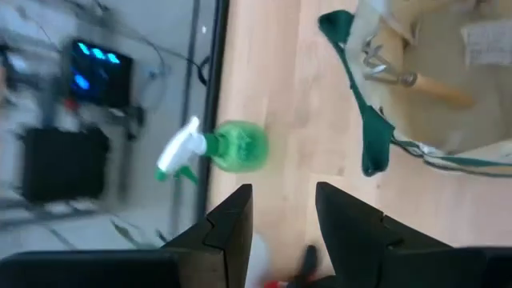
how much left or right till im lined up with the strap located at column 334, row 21 5.4 cm right
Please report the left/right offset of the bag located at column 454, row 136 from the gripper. 20.9 cm right
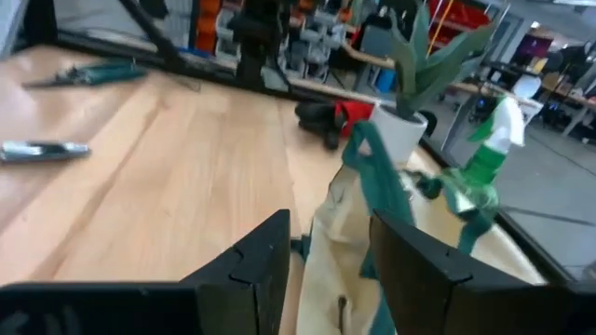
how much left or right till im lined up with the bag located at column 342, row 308 2.0 cm right
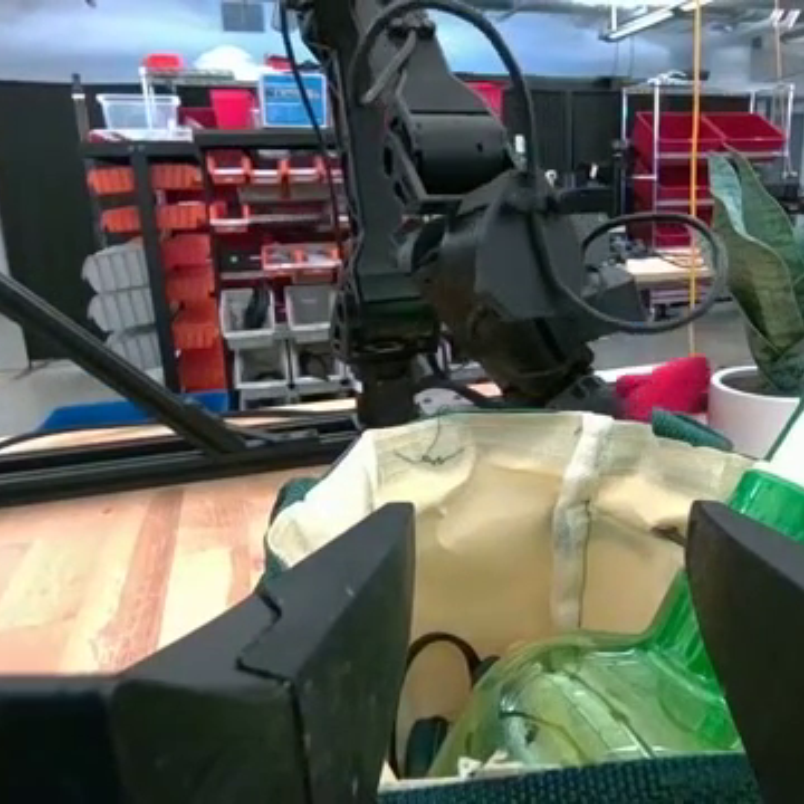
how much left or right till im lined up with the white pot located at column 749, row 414 18.0 cm right
